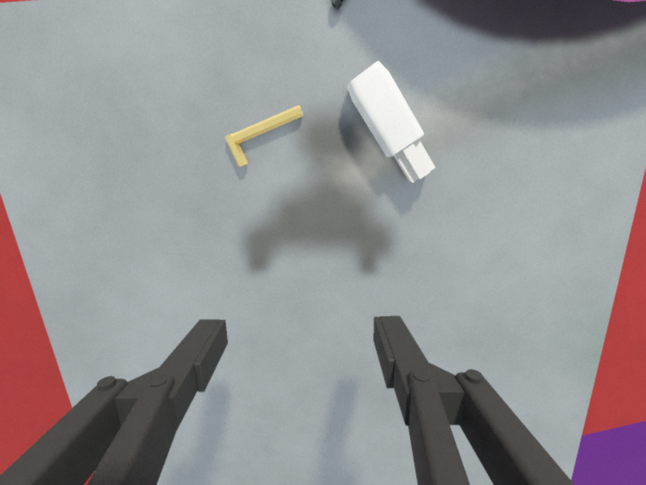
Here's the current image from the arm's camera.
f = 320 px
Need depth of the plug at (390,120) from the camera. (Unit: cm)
Around 13.4 centimetres.
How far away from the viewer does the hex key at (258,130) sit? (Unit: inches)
About 5.7 inches from the camera.
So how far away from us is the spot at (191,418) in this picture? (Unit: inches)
Depth: 7.8 inches.
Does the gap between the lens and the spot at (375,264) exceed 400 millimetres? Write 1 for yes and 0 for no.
0
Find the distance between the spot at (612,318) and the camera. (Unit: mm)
The depth is 172 millimetres.
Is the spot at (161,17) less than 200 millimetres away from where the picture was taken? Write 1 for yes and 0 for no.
1
